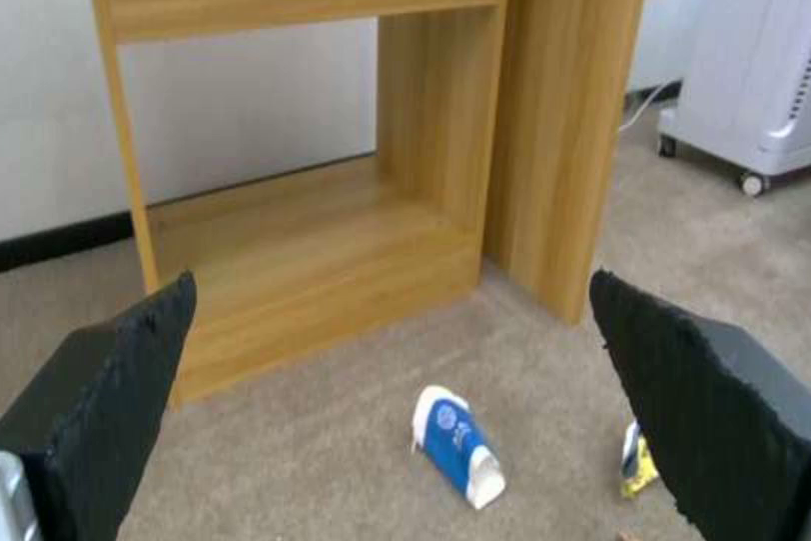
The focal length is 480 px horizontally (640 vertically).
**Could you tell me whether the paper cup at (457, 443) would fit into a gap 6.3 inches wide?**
Yes.

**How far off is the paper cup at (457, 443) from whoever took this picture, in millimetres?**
582 millimetres.

